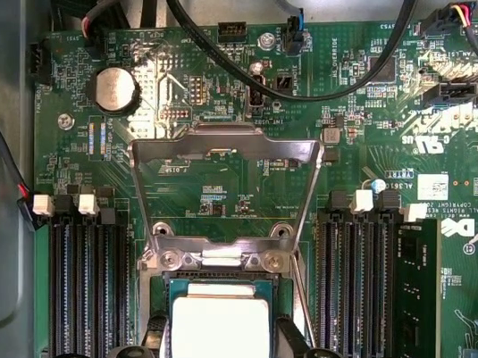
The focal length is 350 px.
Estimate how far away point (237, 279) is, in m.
0.158
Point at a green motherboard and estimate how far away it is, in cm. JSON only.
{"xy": [173, 106], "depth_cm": 16.6}
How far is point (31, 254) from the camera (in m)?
0.168
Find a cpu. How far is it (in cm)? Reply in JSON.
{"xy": [221, 344], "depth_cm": 15.2}
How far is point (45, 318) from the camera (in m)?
0.169
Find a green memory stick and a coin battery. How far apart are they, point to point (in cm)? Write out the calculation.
Green memory stick: pixel (416, 294), depth ~ 13.8 cm
Coin battery: pixel (115, 90), depth ~ 16.3 cm
Difference in the image plane ~ 15.3 cm
Depth difference = 16.3 - 13.8 = 2.5 cm
Distance = sqrt(difference in the image plane**2 + depth difference**2) = sqrt(15.3**2 + 2.5**2) = 15.5 cm
